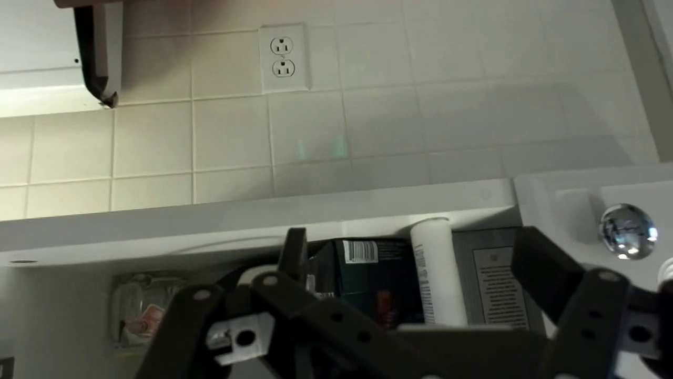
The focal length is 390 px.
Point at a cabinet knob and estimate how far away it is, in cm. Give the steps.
Position in the image: (628, 232)
Edges: (616, 204), (640, 259)
Size in pixels = sqrt((640 - 616)**2 + (259 - 204)**2) = 60 px
Physical size ~ 3.3 cm
Depth = focal length * physical size / size in pixels = 390 * 3.3 / 60 = 21.4 cm
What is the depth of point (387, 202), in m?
0.244
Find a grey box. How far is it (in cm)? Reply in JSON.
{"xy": [497, 284], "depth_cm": 34.2}
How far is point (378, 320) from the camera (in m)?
0.322
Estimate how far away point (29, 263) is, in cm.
28.5
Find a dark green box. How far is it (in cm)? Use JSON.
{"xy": [378, 268], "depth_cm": 32.9}
